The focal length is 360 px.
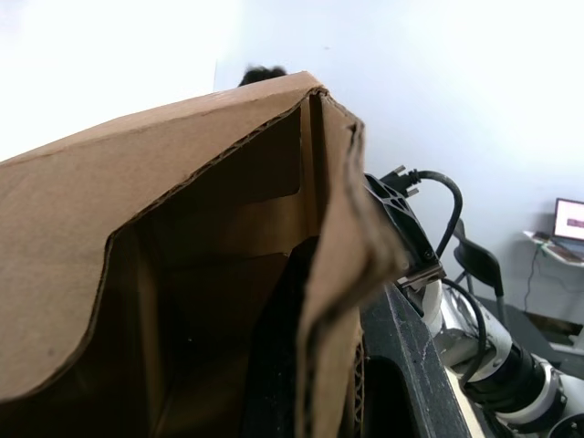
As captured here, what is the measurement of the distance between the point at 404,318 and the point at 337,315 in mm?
21

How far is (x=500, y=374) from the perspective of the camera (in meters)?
0.292

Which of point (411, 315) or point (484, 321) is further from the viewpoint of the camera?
point (484, 321)

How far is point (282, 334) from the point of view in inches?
2.61

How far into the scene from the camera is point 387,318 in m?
0.069

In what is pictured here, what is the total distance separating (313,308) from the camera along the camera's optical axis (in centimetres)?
6.1

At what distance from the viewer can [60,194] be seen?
2.46 inches

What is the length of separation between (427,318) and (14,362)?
252 millimetres

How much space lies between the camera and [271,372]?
0.062 m

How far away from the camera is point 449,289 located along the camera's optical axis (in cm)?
29.8

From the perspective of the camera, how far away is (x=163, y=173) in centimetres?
5.8

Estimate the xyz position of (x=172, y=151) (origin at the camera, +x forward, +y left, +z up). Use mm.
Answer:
(61, 20, 11)

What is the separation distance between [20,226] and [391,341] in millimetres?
68

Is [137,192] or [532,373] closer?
[137,192]

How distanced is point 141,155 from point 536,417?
1.213 ft

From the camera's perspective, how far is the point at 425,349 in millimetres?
66

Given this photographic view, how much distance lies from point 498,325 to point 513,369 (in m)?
0.036

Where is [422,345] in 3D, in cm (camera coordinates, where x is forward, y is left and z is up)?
(6.6, -2.4, -2.4)

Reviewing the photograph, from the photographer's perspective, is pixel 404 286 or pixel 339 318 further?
pixel 404 286

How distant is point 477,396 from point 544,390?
2.07 inches

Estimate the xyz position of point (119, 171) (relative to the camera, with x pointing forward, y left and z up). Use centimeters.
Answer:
(6.1, 3.0, 0.8)
